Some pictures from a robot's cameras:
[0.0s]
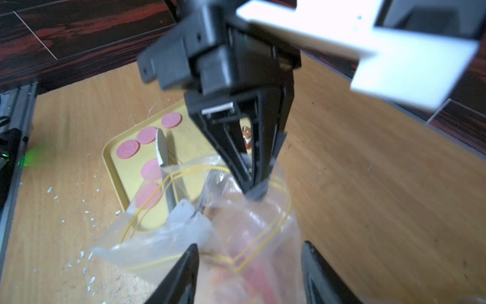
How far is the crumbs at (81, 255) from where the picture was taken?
Roughly 253 millimetres from the viewpoint.

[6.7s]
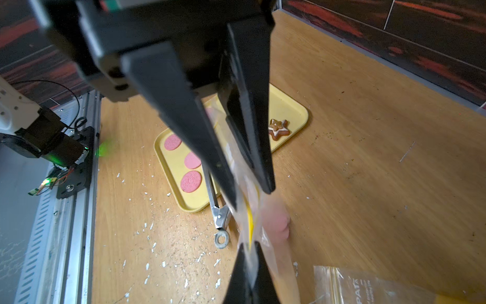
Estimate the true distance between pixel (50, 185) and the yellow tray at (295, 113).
Estimated: 571 millimetres.

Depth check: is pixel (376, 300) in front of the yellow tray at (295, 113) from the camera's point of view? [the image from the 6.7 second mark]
Yes.

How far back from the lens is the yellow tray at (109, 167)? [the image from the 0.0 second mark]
It's 324 millimetres away.

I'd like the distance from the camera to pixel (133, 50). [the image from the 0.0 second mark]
Pixel (133, 50) sits about 599 millimetres away.

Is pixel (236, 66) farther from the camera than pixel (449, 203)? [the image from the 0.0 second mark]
No.

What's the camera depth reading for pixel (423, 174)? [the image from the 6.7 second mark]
Looks like 261 millimetres.

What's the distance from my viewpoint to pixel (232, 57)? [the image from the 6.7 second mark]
Close to 86 millimetres.

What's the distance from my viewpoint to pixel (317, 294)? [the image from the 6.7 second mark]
It's 220 millimetres away.

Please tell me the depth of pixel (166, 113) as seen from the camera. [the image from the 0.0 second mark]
About 406 millimetres.

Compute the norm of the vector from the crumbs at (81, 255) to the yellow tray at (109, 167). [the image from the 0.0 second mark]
roughly 132 millimetres

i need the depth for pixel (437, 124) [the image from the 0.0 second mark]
That's 336 millimetres.

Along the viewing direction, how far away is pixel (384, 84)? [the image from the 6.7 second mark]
Estimated at 365 millimetres.

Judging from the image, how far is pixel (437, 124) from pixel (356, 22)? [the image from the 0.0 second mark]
I'd say 424 millimetres.

